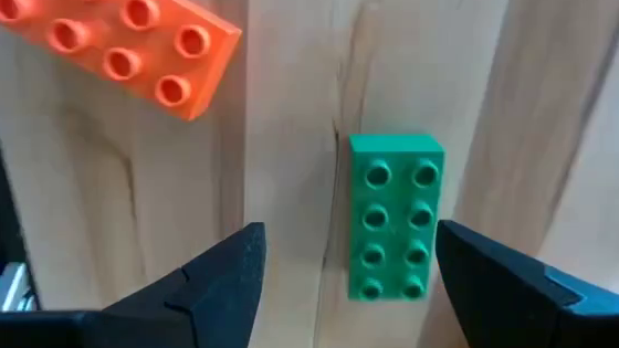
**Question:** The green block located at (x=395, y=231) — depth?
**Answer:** 5.2 inches.

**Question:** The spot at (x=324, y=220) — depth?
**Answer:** 6.1 inches.

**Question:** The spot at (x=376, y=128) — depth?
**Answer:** 5.5 inches.

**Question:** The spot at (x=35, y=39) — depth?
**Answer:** 4.3 inches.

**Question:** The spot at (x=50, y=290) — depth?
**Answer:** 6.7 inches.

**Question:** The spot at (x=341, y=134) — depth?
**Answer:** 5.5 inches.

